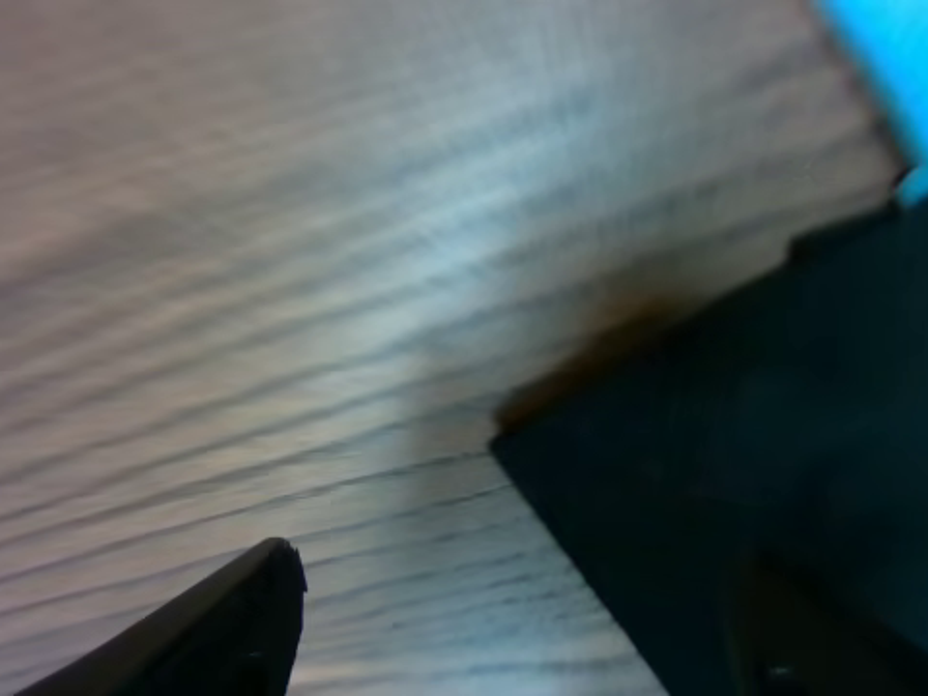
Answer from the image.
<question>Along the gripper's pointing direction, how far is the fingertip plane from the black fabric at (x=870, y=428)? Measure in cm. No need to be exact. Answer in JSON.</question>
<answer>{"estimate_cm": 4}</answer>
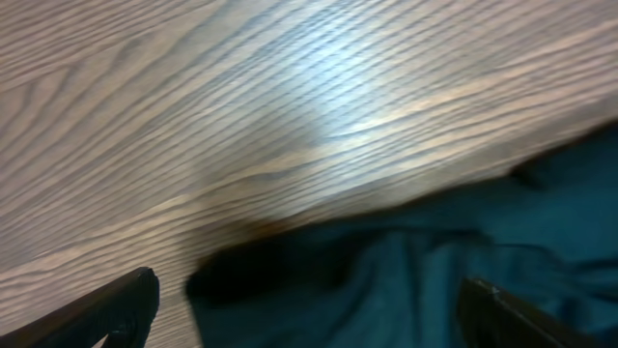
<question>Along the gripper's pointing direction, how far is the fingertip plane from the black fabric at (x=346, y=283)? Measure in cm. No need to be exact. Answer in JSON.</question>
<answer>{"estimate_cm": 9}</answer>
